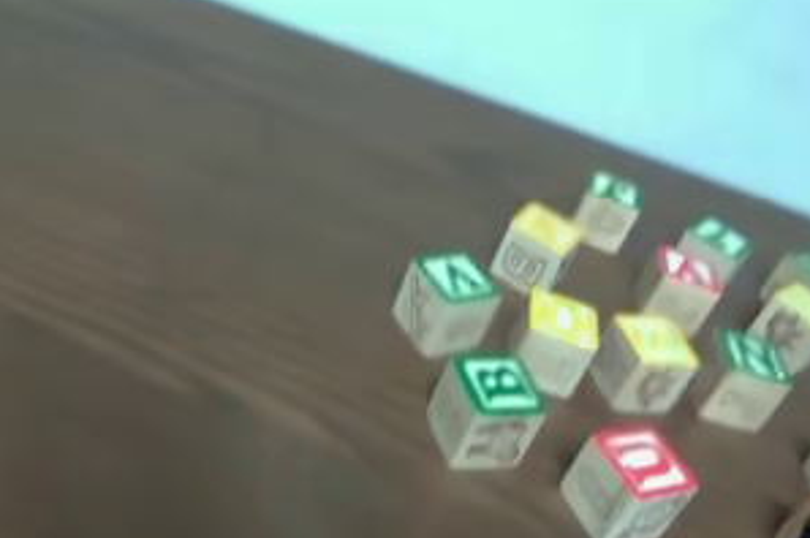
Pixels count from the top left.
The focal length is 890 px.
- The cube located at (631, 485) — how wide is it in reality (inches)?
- It's about 1.7 inches across.
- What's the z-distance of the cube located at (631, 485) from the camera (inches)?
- Roughly 11.8 inches from the viewpoint.
